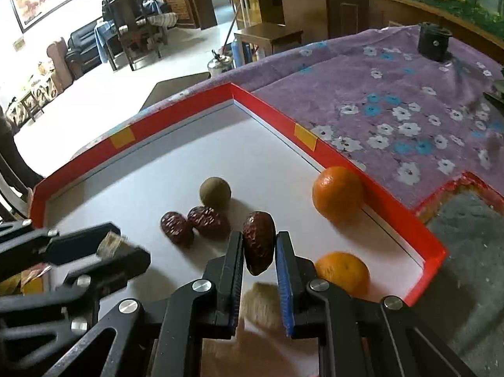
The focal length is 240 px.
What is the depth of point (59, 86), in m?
2.75
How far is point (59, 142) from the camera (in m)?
1.81
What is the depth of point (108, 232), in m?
0.13
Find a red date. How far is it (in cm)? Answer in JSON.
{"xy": [259, 241], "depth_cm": 11.3}
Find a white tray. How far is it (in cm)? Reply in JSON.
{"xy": [143, 151], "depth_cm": 23.3}
